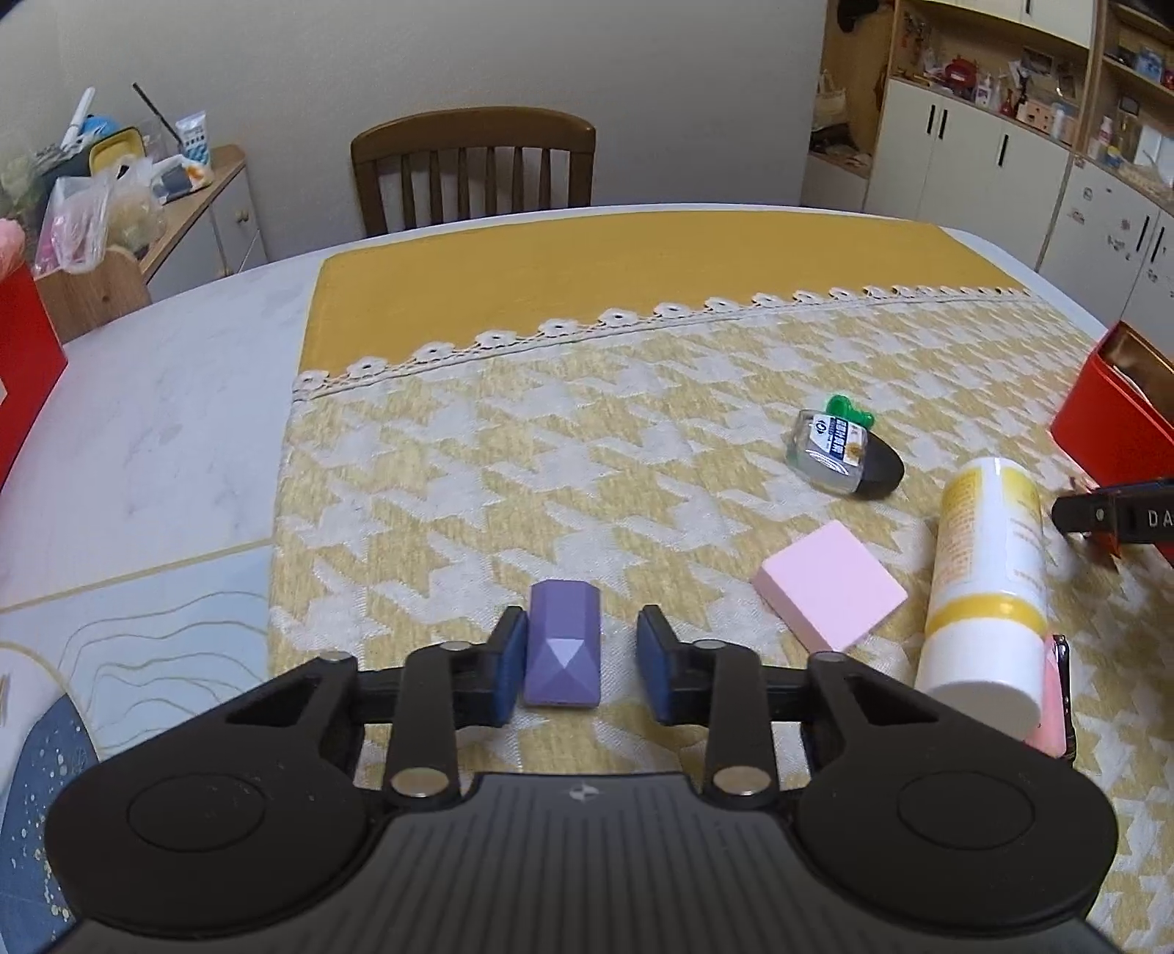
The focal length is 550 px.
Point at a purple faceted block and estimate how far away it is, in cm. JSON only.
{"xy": [564, 607], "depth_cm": 15.4}
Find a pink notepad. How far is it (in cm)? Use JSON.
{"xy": [825, 584], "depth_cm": 17.0}
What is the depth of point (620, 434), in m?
0.234
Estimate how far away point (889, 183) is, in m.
2.007
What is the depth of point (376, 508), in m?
0.204
